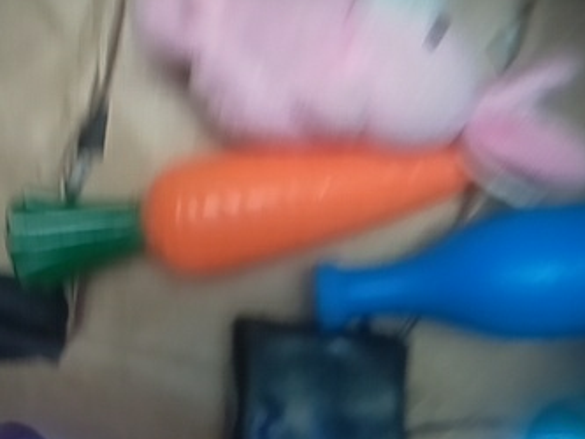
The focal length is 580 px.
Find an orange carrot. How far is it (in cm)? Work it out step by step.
Location: (222, 211)
Edges: (145, 231), (459, 152)
Apparent size = √((459 − 145)² + (231 − 152)²) = 324 px
Physical size ≈ 7.8 cm
Distance = focal length × physical size / apparent size = 580 × 7.8 / 324 = 14.0 cm
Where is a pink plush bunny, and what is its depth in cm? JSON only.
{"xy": [301, 64], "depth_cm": 11.7}
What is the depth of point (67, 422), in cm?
15.8
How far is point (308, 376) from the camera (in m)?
0.14
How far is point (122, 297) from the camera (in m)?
0.16
